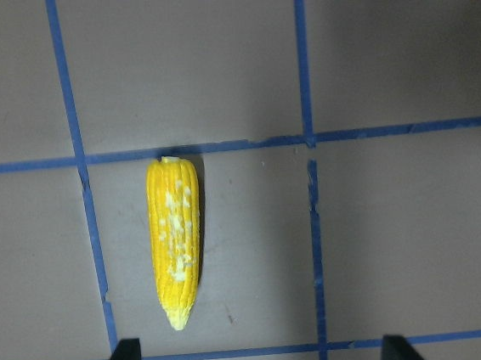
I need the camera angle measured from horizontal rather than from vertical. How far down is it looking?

81 degrees

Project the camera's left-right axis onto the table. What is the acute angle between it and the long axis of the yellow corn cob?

90 degrees

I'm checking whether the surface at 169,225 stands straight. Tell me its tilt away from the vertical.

88 degrees

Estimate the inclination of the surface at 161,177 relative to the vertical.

71 degrees

